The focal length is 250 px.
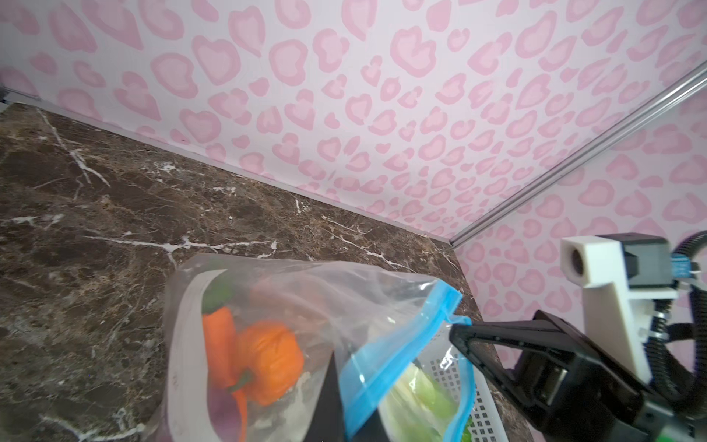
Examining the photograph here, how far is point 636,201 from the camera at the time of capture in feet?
2.00

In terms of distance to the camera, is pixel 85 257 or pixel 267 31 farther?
pixel 267 31

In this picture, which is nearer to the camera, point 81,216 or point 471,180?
point 81,216

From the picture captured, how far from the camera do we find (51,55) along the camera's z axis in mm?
385

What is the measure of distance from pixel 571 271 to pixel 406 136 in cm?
46.9

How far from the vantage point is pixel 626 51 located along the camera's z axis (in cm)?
52.0

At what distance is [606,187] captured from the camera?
65.7 centimetres

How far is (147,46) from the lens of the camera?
39.6 cm

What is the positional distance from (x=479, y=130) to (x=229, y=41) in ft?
1.86

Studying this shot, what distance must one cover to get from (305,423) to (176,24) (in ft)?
1.70

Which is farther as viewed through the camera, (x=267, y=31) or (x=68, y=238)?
(x=267, y=31)

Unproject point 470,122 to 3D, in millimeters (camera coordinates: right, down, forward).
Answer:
(302, -220, 592)

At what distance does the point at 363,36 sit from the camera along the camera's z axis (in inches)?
17.00

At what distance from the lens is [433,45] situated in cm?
45.9

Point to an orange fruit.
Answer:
(268, 359)

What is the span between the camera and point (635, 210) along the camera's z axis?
0.61m

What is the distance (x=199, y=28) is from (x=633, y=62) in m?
0.88

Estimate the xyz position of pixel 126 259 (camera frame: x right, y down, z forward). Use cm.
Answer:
(-31.4, 5.3, 35.7)
